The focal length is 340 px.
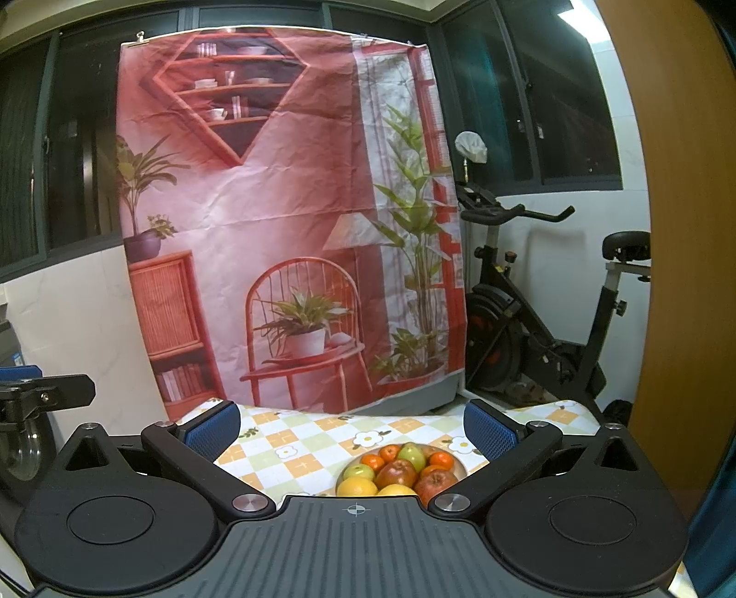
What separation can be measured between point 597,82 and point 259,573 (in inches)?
66.67

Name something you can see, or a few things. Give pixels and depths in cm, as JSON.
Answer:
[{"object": "red apple", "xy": [396, 471], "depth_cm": 42.5}]

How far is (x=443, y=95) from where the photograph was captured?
169.0 centimetres

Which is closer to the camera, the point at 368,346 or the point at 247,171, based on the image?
the point at 247,171

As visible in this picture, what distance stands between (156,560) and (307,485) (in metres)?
0.517

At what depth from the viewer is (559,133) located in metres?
1.202

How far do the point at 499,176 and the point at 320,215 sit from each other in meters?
1.147

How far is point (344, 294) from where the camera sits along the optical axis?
118.4 centimetres

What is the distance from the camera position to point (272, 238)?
3.395 ft

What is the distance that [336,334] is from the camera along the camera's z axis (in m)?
1.197

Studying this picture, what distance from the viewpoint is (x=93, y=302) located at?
1.043 m

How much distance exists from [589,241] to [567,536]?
150.0 cm

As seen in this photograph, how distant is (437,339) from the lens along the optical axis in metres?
1.398

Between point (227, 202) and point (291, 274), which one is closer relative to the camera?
point (227, 202)

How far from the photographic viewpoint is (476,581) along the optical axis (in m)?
0.037

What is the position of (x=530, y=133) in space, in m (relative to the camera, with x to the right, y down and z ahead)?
(0.875, -0.930, 1.343)

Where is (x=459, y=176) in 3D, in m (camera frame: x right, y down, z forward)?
(0.589, -0.796, 1.708)
